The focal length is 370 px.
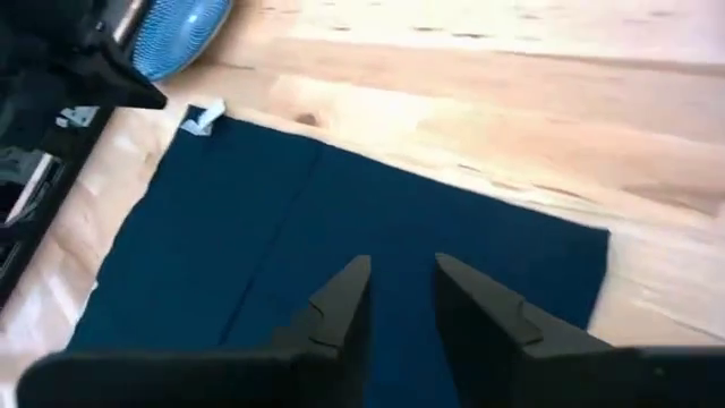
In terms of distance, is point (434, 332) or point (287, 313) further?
point (287, 313)

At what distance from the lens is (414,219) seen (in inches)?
9.68

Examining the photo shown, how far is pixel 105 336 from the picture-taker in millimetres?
381

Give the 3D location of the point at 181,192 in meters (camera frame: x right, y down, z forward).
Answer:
(-0.199, -0.017, 0.396)

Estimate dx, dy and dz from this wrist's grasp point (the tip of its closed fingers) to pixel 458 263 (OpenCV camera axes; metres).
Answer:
(0.013, -0.004, -0.014)

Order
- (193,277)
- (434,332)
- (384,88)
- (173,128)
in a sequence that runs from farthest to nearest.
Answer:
(173,128), (193,277), (384,88), (434,332)

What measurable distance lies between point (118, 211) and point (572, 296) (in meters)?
0.50

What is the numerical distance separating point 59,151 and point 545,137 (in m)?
0.64

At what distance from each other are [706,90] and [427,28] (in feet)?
0.60

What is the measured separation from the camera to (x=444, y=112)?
26.1 centimetres

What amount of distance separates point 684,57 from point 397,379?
239 mm

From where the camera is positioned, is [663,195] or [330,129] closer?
[663,195]

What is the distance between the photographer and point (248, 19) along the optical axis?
44.5 cm

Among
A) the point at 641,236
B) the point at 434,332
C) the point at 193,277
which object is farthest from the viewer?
the point at 193,277

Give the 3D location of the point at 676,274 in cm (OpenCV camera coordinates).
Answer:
(14.4, 3.1, 16.9)

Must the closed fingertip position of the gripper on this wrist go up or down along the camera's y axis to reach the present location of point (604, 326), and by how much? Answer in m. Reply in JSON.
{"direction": "down", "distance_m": 0.039}

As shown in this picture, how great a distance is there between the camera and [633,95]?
0.20 metres

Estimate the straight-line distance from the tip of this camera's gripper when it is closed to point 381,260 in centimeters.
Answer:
14.0

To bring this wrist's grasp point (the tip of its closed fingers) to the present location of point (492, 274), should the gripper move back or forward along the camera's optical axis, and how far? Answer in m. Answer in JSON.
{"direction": "forward", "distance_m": 0.100}

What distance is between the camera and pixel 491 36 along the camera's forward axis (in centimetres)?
26.2

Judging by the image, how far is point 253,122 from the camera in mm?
372

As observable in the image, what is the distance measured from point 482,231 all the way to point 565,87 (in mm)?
102

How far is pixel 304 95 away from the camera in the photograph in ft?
1.13

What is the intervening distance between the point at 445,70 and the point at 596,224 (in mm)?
150

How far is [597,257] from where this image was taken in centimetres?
18.6

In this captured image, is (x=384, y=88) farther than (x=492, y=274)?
Yes

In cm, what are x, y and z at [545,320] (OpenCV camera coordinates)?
(3.2, 2.0, 6.6)
